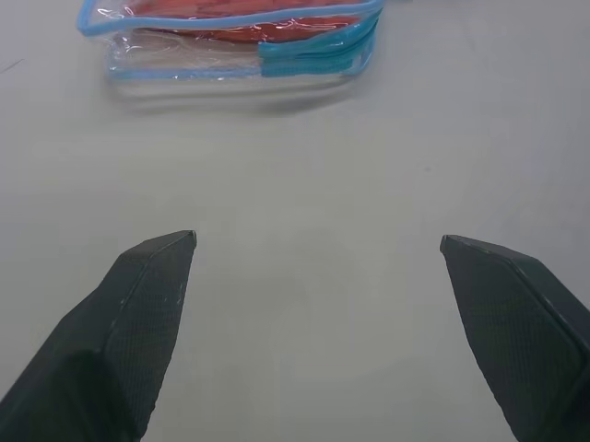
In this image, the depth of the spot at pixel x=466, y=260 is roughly 88 millimeters.
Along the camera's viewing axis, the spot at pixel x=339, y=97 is 218 millimeters out.
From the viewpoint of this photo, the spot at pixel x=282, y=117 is 216 millimeters away.
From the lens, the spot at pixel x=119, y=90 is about 240 millimeters away.
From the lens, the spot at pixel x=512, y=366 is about 69 millimeters away.
